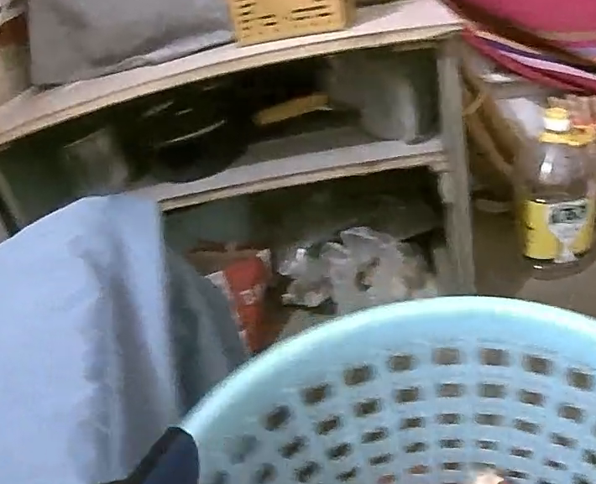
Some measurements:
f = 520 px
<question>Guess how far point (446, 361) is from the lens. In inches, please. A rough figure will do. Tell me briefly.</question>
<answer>The range from the camera to point (446, 361) is 10 in.</answer>
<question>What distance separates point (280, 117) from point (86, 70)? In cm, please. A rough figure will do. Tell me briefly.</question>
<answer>A string stretched from point (280, 117) to point (86, 70) would measure 39 cm.</answer>
